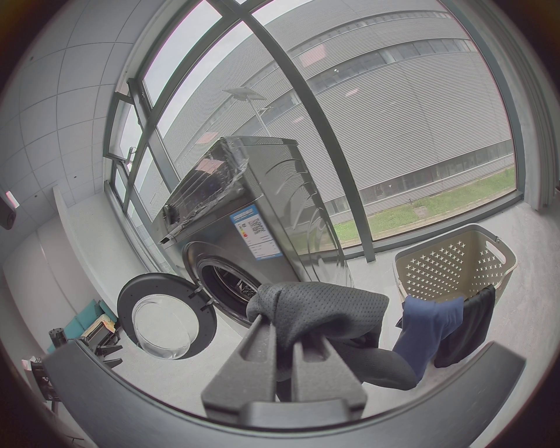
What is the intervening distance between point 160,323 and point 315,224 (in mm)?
739

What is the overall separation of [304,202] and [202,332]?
704 millimetres

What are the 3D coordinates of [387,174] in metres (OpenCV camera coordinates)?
(0.644, -0.296, 0.779)

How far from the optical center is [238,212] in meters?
0.27

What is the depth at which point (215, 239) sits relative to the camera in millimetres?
340

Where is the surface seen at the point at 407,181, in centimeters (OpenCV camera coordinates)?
(77.4, -25.9, 74.5)

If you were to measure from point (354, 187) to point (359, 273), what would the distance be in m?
0.54

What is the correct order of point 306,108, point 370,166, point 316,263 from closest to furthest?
1. point 316,263
2. point 306,108
3. point 370,166

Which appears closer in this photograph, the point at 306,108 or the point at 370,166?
the point at 306,108

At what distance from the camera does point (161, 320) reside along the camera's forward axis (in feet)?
1.50

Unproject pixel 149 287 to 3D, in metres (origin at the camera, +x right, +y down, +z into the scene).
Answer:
(-0.520, 0.253, 0.453)

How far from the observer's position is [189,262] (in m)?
0.51

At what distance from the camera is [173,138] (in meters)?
1.24

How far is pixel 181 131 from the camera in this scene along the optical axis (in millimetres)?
1165

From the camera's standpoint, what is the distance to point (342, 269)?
1.878 ft

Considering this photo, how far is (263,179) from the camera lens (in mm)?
283

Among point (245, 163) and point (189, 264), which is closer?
point (245, 163)

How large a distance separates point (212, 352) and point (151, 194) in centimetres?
225.4

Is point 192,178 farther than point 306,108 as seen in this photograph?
No

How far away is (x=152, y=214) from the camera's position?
2.11 m

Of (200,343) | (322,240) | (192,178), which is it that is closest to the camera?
(192,178)

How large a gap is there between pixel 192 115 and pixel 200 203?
132.7 cm

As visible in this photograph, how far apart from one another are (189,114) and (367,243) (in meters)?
1.75
